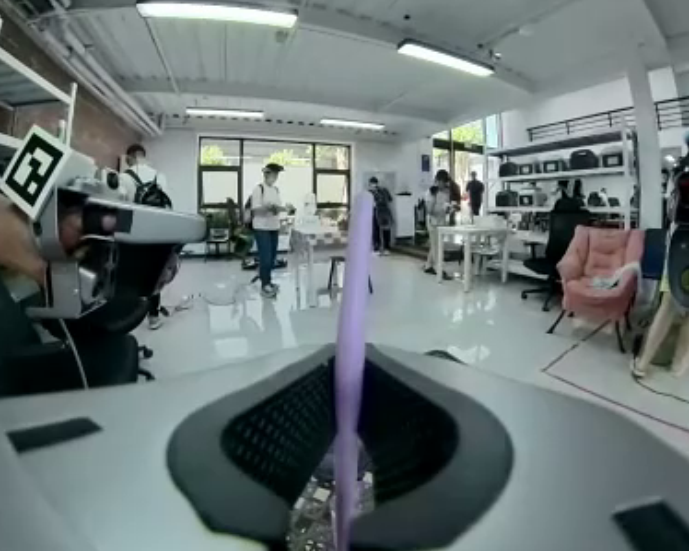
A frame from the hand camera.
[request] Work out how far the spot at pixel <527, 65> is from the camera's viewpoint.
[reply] Roughly 238 cm.
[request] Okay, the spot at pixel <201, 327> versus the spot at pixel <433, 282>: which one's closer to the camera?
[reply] That's the spot at pixel <201, 327>.
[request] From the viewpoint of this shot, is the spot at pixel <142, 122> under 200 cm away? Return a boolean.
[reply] False
